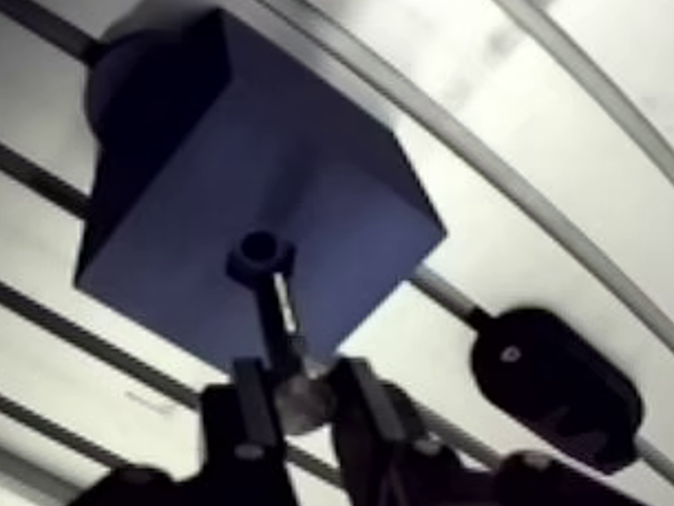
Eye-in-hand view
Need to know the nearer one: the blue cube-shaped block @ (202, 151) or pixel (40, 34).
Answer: The blue cube-shaped block @ (202, 151)
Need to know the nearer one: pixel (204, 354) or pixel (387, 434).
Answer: Pixel (387, 434)
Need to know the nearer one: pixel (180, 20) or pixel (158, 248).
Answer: Pixel (158, 248)
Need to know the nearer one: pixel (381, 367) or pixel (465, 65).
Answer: Pixel (465, 65)
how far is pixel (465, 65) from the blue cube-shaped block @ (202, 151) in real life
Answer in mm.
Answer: 114 mm
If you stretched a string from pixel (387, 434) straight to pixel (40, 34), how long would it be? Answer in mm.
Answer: 183 mm
